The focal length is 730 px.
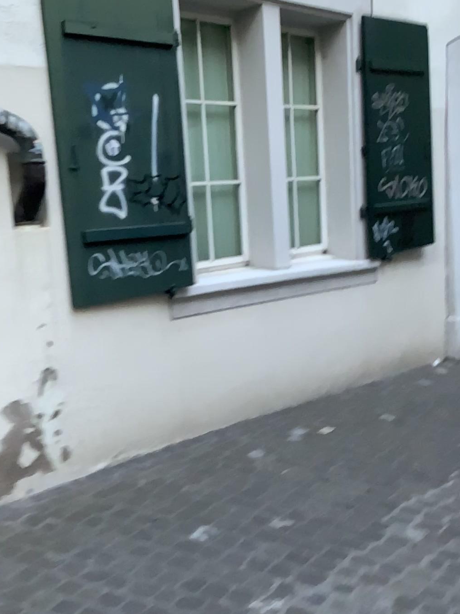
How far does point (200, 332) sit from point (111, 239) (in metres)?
0.86

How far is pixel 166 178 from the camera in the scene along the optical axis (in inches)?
154

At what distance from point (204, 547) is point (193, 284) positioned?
170cm

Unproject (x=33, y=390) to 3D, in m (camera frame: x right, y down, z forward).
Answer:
(-0.94, 0.40, 3.48)

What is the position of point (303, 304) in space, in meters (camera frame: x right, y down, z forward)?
(0.49, -0.02, 4.91)

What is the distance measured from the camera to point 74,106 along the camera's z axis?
11.5 ft

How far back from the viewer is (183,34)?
14.9 feet

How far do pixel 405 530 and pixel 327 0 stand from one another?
11.5 ft

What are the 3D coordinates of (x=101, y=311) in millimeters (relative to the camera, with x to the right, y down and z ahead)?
(-664, 23, 3752)

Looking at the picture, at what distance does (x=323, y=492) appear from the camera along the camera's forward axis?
3408mm

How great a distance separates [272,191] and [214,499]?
209 centimetres

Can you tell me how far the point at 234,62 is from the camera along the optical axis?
15.2 ft

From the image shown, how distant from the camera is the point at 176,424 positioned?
417cm

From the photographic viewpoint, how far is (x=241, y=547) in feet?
9.49

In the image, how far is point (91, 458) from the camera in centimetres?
375

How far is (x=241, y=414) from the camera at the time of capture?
14.9 feet

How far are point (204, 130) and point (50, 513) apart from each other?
257 centimetres
